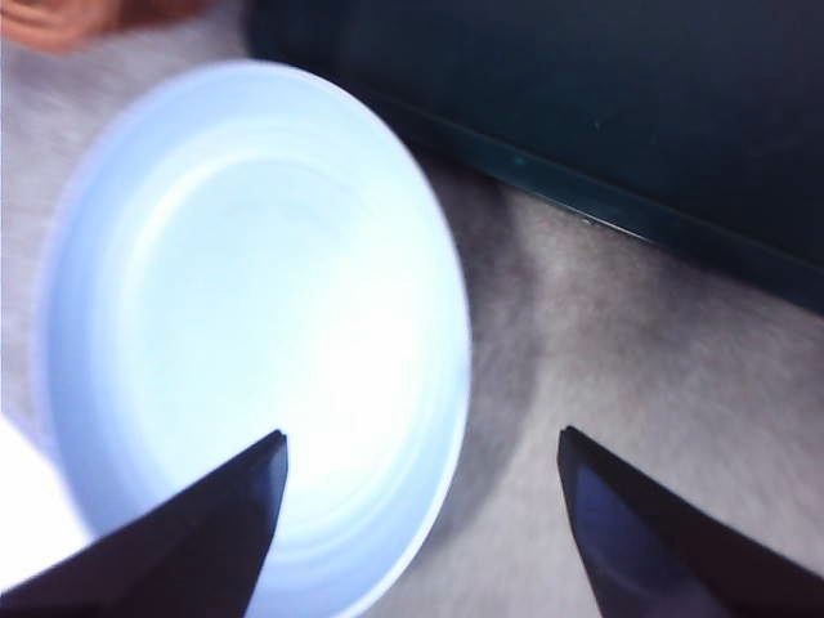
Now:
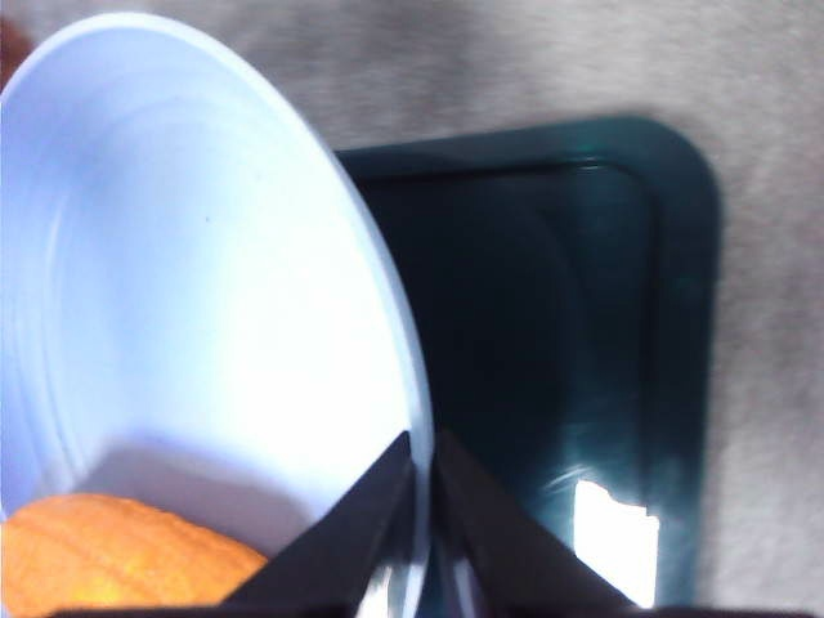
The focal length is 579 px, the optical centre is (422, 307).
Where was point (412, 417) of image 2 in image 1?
moved
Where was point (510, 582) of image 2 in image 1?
on the gripper
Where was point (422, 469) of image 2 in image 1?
on the gripper
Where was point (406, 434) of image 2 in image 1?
on the gripper
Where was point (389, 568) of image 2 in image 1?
on the gripper
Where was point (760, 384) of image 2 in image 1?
out of view
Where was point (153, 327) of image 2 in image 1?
out of view
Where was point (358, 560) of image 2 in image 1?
on the gripper
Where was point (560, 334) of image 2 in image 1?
out of view
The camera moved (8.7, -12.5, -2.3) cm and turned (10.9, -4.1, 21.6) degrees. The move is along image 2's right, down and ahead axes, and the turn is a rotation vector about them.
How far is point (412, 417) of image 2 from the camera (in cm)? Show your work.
Match in image 1: it moved, so can't triangulate
Estimated depth ≈ 10.0 cm
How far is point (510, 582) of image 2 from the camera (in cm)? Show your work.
Match in image 1: it moves with the camera, so can't triangulate
Estimated depth ≈ 6.8 cm
